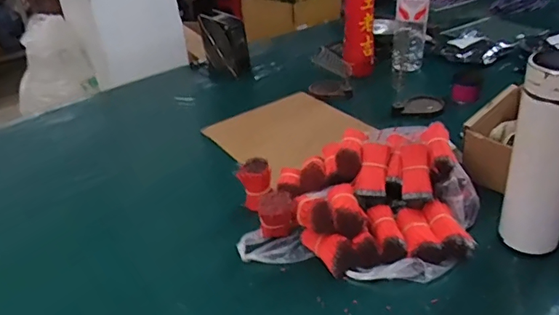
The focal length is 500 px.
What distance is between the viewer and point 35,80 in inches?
72.52

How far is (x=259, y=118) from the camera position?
2.800 ft

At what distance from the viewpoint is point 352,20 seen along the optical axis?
3.116 feet

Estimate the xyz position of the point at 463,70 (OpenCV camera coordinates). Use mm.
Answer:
(339, -161, 909)

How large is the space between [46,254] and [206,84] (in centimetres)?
43.9

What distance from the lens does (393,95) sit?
0.840m

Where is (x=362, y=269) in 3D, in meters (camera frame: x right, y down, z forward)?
(0.092, 0.124, 0.552)

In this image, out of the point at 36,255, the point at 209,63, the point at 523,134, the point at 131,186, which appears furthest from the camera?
the point at 209,63

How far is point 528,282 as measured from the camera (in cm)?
55.8

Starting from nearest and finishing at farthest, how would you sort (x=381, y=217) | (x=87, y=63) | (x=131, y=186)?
(x=381, y=217) → (x=131, y=186) → (x=87, y=63)

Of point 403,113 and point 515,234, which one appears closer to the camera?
point 515,234

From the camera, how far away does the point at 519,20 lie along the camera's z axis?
119.4 cm

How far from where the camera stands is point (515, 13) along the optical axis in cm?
122.4

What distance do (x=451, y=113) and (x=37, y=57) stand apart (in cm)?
158.3

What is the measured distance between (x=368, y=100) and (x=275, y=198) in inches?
15.59

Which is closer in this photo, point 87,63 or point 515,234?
point 515,234

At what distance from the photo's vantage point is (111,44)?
1.842 meters

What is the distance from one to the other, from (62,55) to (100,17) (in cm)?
23.6

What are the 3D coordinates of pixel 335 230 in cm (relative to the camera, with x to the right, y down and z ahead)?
(6.3, 8.2, 55.4)

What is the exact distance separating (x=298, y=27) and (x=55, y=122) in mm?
1558

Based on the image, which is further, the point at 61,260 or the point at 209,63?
the point at 209,63

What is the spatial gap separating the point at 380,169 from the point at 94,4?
1.494 metres

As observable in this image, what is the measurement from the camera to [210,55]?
1.086 metres
